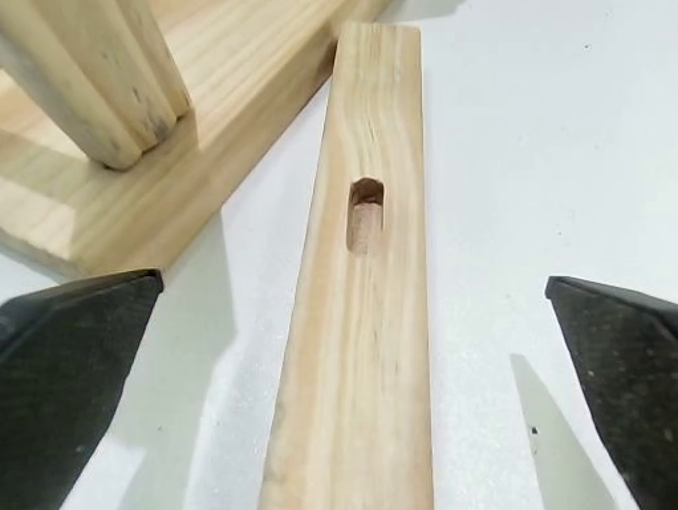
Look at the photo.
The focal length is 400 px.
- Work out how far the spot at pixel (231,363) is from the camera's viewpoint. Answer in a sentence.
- Seen from the camera, the spot at pixel (231,363) lies at a depth of 11.7cm.
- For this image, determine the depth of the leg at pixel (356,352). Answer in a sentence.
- The leg at pixel (356,352) sits 8.7cm from the camera.
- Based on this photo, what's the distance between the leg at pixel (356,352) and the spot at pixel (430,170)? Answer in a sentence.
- Going straight from the leg at pixel (356,352) to the spot at pixel (430,170) covers 9.1cm.
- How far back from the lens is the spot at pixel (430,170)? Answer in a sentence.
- In this image, the depth of the spot at pixel (430,170) is roughly 15.3cm.
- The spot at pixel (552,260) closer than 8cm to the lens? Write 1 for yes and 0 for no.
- 0
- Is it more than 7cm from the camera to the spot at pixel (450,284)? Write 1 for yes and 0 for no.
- 1
